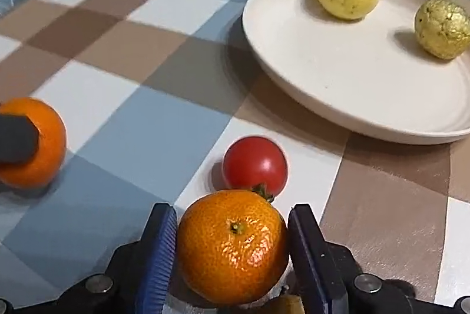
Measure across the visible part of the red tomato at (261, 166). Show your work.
Physical size ≈ 3.0 cm
Opposite edges: (224, 156), (287, 173)
Size in pixels = √((287 - 224)² + (173 - 156)²) = 65 px
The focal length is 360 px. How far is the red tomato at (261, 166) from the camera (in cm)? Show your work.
Distance from the camera = focal length × physical size / size in pixels = 360 × 3.0 / 65 = 16.6 cm
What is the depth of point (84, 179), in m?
0.176
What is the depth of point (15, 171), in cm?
13.2
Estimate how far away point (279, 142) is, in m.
0.200
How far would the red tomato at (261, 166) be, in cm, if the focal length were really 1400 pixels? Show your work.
Distance from the camera = focal length × physical size / size in pixels = 1400 × 3.0 / 65 = 64.6 cm
